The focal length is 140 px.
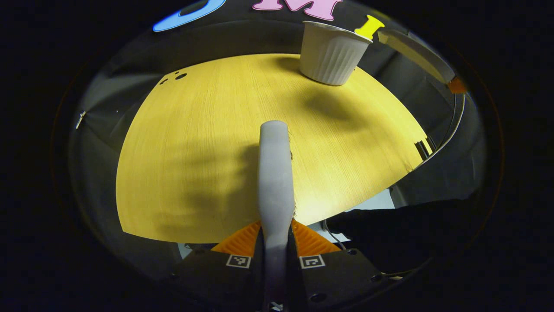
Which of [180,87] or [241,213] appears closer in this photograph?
[241,213]

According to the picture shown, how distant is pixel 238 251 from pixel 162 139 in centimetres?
32.1

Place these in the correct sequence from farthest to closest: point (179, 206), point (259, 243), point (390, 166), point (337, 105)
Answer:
1. point (337, 105)
2. point (390, 166)
3. point (179, 206)
4. point (259, 243)

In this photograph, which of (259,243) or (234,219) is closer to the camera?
(259,243)

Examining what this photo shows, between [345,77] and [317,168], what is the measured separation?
35.0 cm

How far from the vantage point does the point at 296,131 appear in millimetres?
277

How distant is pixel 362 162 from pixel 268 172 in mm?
235

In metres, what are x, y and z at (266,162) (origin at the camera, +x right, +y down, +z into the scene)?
(-0.009, 0.004, 0.130)

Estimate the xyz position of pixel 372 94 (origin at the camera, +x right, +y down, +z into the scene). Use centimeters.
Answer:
(38.3, -29.0, 39.9)

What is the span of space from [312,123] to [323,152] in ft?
0.269

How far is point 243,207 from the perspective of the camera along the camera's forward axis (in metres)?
0.203

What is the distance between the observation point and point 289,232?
0.114 meters

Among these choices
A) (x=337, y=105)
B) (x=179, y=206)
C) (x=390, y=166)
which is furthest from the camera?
(x=337, y=105)

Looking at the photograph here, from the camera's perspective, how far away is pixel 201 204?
19.6 cm

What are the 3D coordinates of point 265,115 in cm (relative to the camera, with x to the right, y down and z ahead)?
(-2.3, -10.9, 29.0)

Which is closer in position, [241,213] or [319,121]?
[241,213]

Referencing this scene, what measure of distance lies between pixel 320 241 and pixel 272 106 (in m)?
0.307

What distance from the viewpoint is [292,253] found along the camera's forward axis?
83 millimetres

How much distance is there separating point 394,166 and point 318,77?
0.368m

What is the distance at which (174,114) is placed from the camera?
27.9 centimetres

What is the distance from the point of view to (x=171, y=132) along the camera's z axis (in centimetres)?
25.4

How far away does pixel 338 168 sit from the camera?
0.810ft

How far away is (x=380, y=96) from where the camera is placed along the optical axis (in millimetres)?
409
